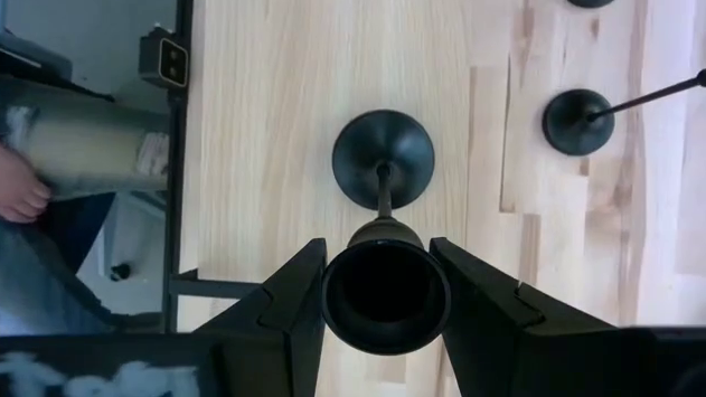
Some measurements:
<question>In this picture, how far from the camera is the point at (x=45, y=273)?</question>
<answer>Maybe 79 cm.</answer>
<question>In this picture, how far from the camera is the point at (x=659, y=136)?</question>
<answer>Maybe 37 cm.</answer>
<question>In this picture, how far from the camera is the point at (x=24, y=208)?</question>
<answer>Maybe 67 cm.</answer>
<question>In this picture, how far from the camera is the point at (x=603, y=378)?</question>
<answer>Maybe 4 cm.</answer>
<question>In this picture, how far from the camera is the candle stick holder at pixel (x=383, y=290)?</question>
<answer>Maybe 10 cm.</answer>
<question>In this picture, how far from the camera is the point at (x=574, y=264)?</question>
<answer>Maybe 39 cm.</answer>
